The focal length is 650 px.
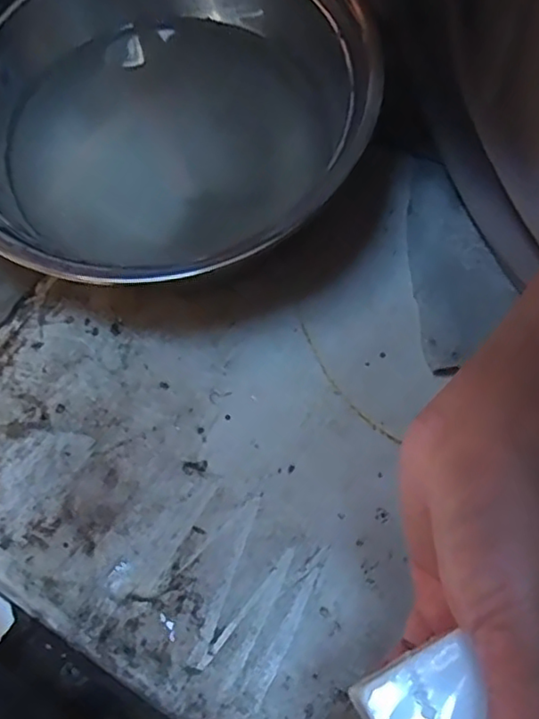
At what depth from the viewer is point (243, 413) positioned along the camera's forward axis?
35.5 cm

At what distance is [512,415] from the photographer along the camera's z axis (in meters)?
0.182

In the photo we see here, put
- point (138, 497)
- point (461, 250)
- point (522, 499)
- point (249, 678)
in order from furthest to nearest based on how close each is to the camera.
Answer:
point (461, 250), point (138, 497), point (249, 678), point (522, 499)

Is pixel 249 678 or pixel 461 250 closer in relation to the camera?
pixel 249 678

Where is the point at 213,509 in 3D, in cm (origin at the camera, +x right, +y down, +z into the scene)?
(-2.9, 7.9, 33.4)

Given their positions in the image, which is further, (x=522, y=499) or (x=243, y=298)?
(x=243, y=298)

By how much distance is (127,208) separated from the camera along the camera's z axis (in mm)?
394

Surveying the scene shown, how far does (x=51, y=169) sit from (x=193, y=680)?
0.964ft

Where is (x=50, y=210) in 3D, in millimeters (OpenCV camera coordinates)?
(-122, -81, 385)

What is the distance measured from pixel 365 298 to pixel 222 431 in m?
0.113

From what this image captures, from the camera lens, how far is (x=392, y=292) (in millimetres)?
376

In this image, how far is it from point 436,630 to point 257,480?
0.463ft

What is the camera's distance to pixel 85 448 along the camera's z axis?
353mm

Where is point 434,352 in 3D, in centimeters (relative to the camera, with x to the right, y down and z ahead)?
(9.0, -0.3, 35.2)

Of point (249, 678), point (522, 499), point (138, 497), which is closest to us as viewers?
point (522, 499)

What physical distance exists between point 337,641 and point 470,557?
163 millimetres

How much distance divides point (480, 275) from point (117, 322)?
0.683 ft

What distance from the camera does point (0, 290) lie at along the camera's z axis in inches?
15.59

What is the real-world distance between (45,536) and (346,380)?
17.9 centimetres

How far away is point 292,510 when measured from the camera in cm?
33.0

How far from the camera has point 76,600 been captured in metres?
0.321

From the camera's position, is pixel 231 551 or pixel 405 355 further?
pixel 405 355

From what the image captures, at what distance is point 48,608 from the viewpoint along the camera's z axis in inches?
12.63
